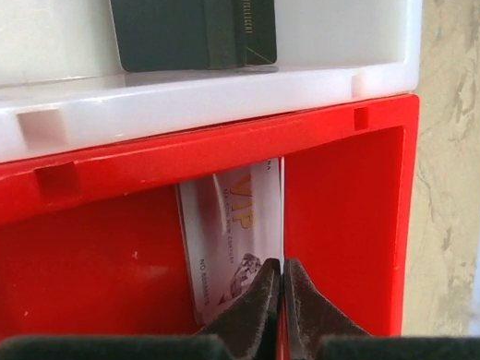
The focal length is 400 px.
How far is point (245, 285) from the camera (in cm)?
19.8
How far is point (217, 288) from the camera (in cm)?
19.3
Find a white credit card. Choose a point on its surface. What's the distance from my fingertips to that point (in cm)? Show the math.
Where the fingertips would meet: at (281, 264), depth ≈ 15.0 cm
White credit card: at (233, 198), depth ≈ 17.7 cm
Ahead = object depth - fingertip depth = 17.7 - 15.0 = 2.7 cm
Right of the fingertips ≈ -2.1 cm
Down from the fingertips ≈ -2.6 cm
Total distance = √(ahead² + right² + down²) = √(2.7² + (-2.1)² + (-2.6)²) = 4.3 cm
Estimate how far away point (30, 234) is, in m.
0.141
